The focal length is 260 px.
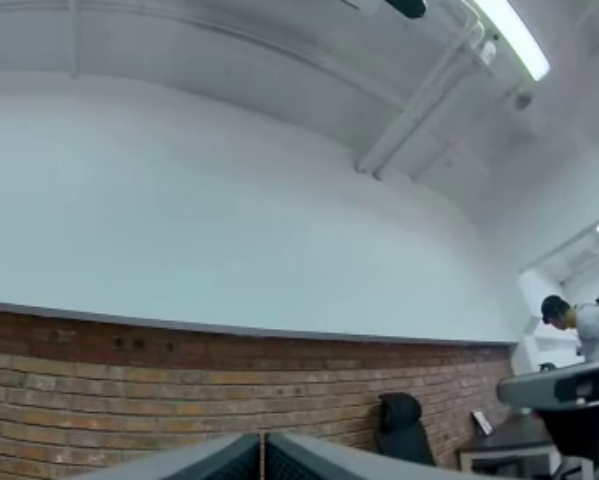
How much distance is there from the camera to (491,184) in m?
2.863

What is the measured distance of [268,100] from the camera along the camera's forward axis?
6.185ft

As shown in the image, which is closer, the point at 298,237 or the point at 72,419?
the point at 72,419

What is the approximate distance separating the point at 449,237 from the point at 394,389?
1.610 m

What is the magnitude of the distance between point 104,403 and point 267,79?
81.27 inches

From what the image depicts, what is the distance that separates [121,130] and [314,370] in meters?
1.542

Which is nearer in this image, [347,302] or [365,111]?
[347,302]

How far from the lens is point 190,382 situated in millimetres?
789

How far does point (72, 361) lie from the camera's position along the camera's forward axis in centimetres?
62.3

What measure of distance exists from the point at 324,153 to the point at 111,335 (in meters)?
1.794

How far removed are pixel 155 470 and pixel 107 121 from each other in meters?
1.660

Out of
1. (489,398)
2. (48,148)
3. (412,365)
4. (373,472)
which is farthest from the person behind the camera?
(489,398)

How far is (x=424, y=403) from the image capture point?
125.3 centimetres

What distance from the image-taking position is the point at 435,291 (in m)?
1.672

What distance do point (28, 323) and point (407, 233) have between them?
2.186 meters

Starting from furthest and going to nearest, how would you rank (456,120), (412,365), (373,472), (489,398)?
(456,120)
(489,398)
(412,365)
(373,472)

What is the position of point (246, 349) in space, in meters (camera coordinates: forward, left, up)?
(0.974, 0.209, -0.437)

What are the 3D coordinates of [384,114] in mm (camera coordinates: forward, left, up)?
(2104, -688, 1016)

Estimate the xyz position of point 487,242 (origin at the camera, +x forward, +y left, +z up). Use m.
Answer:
(3.001, -2.304, 0.057)

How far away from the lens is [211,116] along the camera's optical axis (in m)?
1.617

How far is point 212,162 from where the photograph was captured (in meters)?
1.349

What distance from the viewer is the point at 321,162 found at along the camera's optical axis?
6.177ft

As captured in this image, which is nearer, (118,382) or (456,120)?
(118,382)
